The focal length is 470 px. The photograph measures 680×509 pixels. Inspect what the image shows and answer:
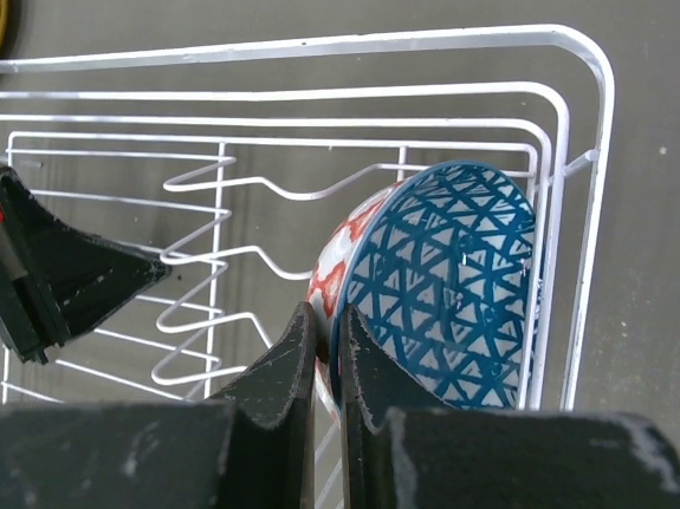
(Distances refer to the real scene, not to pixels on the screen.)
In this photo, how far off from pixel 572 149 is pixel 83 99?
0.336 meters

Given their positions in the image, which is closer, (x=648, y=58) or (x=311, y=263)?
(x=648, y=58)

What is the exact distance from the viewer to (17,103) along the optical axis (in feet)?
1.216

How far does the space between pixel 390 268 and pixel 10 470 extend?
0.154 meters

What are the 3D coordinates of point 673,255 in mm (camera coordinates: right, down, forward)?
(156, 1, 213)

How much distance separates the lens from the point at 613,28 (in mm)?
219

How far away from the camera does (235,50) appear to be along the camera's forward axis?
296mm

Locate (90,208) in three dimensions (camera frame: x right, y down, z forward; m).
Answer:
(-0.187, -0.035, 0.346)

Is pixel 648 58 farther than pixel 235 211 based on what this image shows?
No

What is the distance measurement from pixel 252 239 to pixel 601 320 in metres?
0.201

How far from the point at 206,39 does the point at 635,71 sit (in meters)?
0.252

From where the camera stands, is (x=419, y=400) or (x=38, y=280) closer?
(x=419, y=400)

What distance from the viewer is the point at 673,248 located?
213 mm

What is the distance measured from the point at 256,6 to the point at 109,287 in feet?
0.643

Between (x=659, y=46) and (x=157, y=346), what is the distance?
1.113ft

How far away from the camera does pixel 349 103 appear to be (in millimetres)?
269

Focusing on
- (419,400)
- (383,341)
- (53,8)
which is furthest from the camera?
(53,8)

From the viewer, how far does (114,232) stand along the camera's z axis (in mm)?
339

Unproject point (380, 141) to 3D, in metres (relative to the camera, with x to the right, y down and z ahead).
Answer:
(0.023, -0.064, 0.262)

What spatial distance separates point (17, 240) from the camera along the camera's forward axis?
0.217 m

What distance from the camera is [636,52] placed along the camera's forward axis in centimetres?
21.6

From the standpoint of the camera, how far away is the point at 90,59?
13.43 inches

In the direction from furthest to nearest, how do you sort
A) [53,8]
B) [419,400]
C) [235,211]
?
1. [53,8]
2. [235,211]
3. [419,400]
